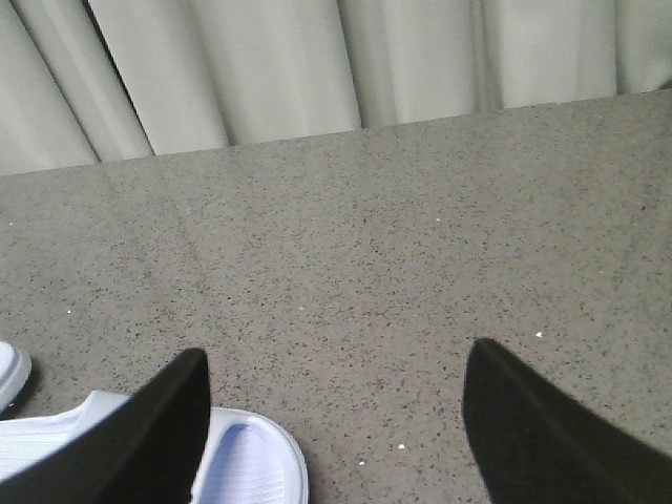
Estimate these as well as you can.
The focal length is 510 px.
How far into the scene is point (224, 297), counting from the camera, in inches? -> about 16.6 in
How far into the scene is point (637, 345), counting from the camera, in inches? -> about 12.8 in
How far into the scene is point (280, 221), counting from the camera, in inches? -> about 19.5 in
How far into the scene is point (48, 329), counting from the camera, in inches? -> about 16.7 in
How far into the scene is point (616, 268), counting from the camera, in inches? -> about 14.9 in
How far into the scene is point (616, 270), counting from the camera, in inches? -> about 14.9 in
